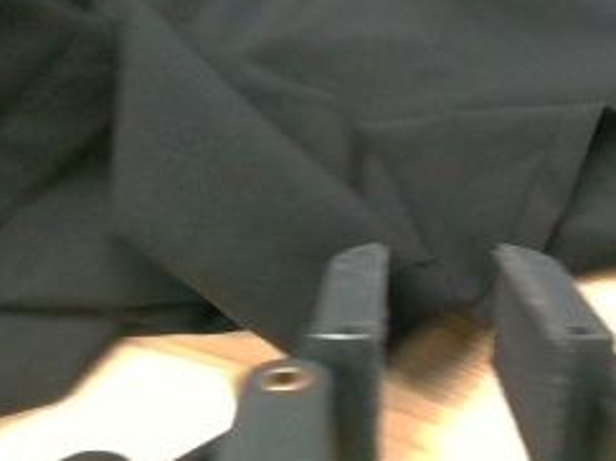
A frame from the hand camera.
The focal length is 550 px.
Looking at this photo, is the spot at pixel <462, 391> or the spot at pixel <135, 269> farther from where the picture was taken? The spot at pixel <135, 269>
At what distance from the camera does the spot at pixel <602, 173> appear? 7.3 inches
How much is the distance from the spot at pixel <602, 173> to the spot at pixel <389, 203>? 3.1 inches
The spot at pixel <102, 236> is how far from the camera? 7.9 inches
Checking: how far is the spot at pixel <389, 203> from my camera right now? 7.4 inches
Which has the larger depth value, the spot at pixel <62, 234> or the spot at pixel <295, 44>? The spot at pixel <295, 44>
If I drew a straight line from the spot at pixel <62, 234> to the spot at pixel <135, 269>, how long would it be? 1.1 inches
